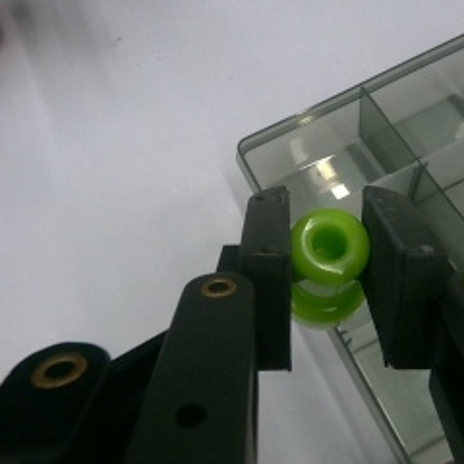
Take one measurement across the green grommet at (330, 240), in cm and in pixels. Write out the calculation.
Actual size ≈ 1.7 cm
Opposite edges: (330, 209), (330, 283)
Size in pixels = 283 - 209 = 74 px
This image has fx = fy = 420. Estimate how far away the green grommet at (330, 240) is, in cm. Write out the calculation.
Distance from the camera = focal length · actual size / size in pixels = 420 · 1.7 / 74 = 9.6 cm
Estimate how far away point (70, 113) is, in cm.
26.3
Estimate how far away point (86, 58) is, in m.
0.281
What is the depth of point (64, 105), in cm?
26.6
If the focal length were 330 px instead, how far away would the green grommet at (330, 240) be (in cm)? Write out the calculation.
Distance from the camera = focal length · actual size / size in pixels = 330 · 1.7 / 74 = 7.6 cm
